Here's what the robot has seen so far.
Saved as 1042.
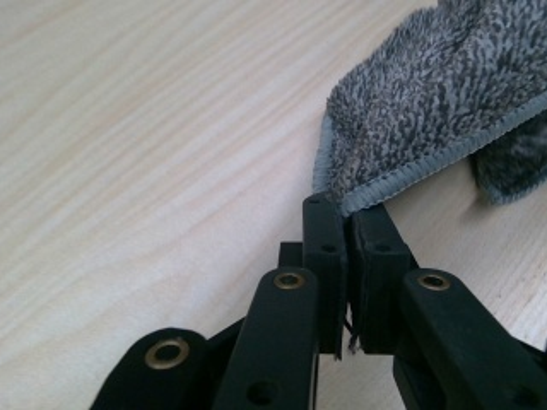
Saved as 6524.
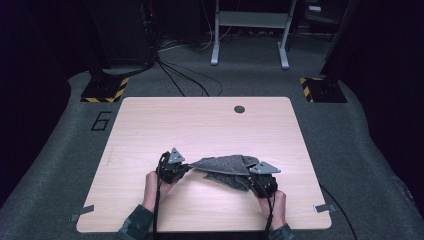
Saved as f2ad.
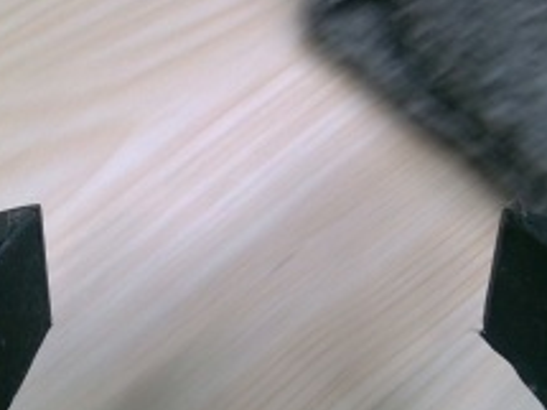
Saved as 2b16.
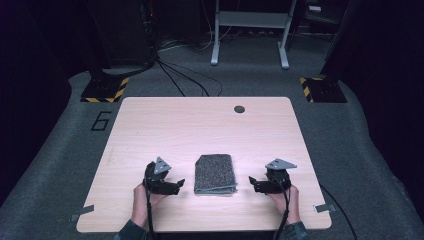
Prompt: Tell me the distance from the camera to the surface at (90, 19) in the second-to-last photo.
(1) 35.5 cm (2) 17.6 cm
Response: 2

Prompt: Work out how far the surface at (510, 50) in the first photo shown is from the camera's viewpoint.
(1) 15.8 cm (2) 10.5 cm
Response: 2

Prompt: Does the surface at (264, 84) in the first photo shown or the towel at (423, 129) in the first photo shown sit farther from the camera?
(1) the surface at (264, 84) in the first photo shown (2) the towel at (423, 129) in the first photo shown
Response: 1

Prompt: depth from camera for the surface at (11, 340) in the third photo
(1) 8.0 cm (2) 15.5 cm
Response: 1

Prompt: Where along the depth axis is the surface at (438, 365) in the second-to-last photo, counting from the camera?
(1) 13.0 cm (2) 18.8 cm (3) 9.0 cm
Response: 1

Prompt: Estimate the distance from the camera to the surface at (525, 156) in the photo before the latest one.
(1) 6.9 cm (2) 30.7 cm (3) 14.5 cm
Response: 3

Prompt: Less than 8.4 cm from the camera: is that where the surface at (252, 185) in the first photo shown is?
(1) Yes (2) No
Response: 2

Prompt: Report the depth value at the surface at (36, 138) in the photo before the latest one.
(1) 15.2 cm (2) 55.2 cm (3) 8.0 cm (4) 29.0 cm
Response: 1

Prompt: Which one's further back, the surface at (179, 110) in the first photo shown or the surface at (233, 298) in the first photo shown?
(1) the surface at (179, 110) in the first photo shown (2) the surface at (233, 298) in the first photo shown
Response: 1

